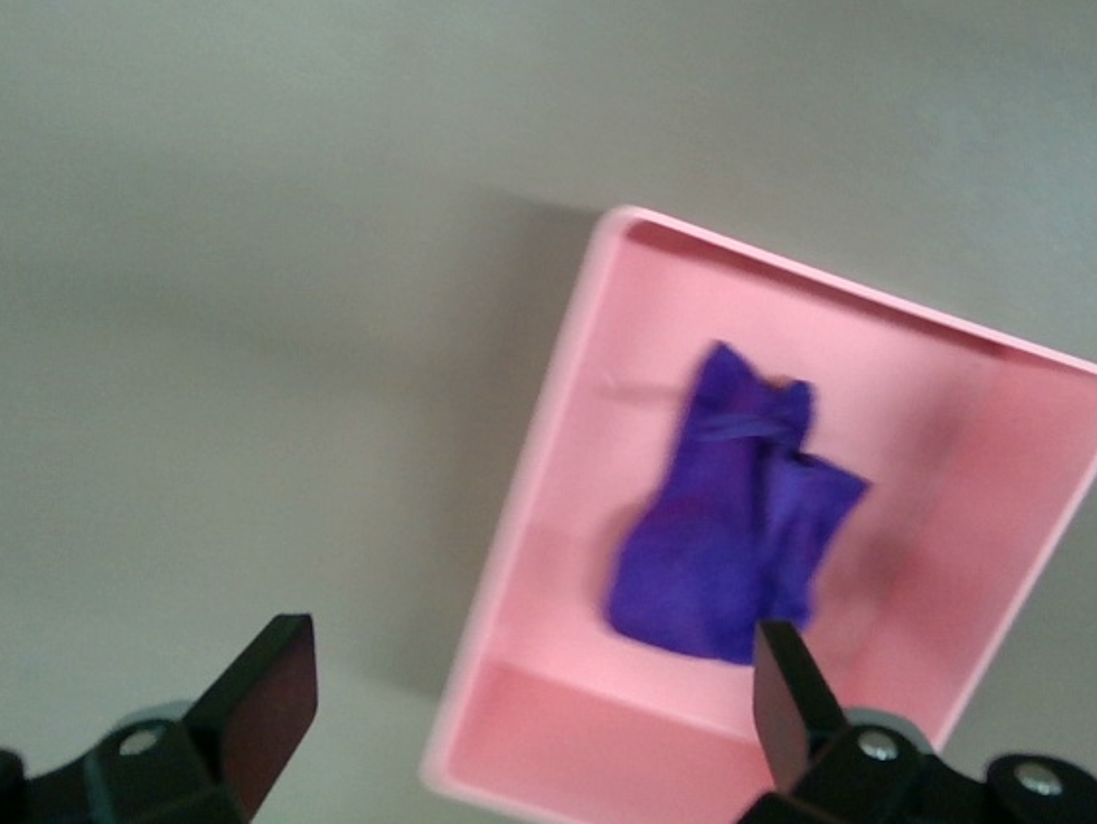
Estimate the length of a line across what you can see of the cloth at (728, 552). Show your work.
Physical size ≈ 17.4 cm
Edges: (684, 653), (805, 382)
Apparent size = √((805 - 684)² + (653 - 382)²) = 297 px
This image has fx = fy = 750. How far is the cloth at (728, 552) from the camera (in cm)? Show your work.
Distance = focal length · physical size / apparent size = 750 · 17.4 / 297 = 43.9 cm
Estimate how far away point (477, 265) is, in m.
0.42
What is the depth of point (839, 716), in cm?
11.5
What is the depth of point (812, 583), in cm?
42.0
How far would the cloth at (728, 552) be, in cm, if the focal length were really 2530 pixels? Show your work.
Distance = focal length · physical size / apparent size = 2530 · 17.4 / 297 = 148.2 cm
